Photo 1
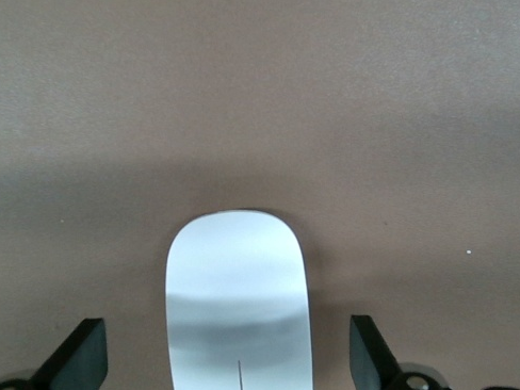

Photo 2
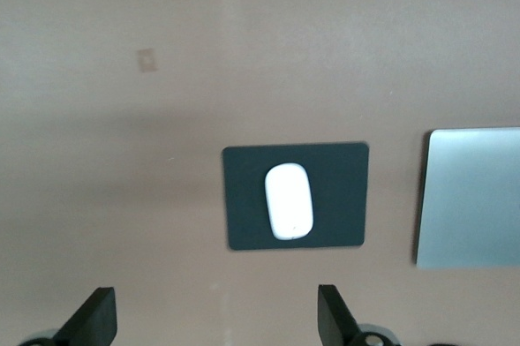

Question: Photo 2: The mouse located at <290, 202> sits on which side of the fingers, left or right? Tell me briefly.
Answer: From what I can see, right.

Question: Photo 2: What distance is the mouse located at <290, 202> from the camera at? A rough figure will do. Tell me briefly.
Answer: Roughly 49 centimetres from the viewpoint.

